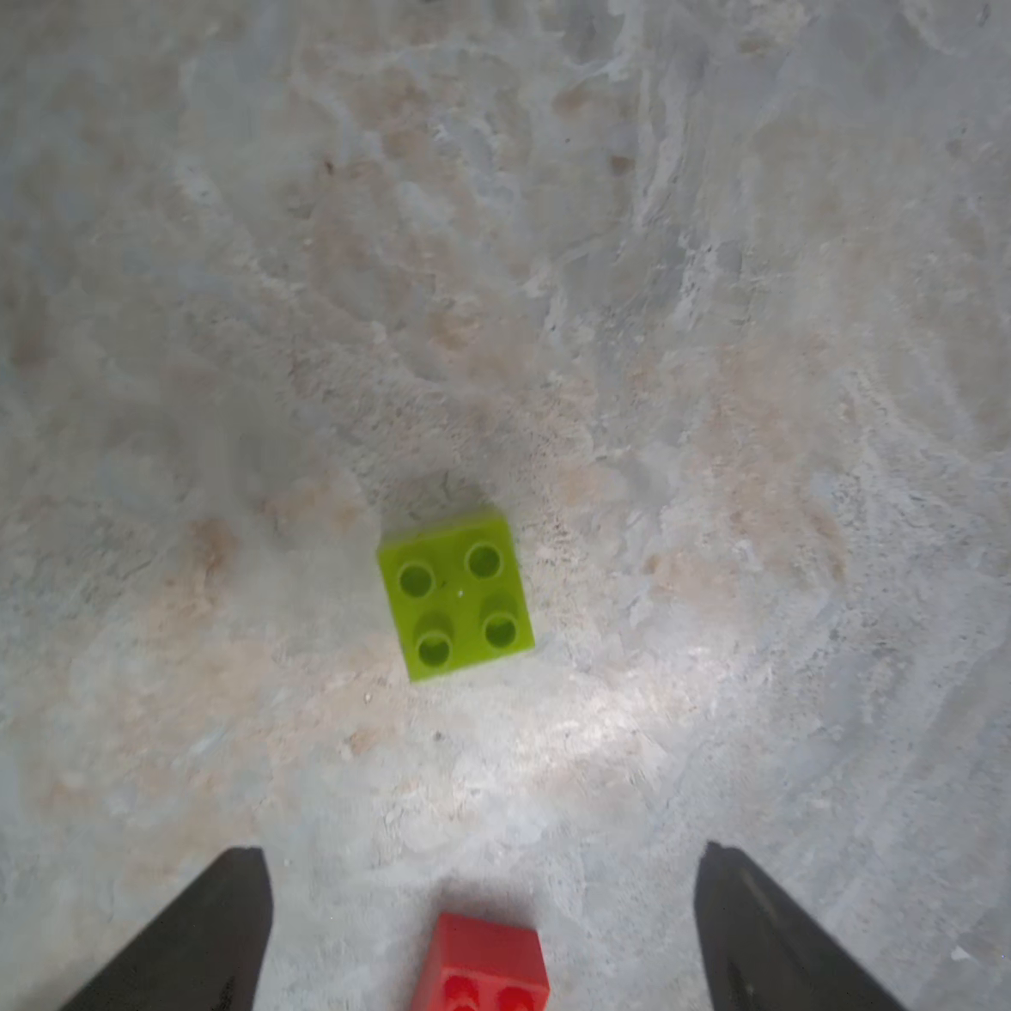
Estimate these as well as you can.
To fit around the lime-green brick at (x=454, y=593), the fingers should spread 32 millimeters.
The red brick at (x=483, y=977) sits 155 millimeters from the camera.
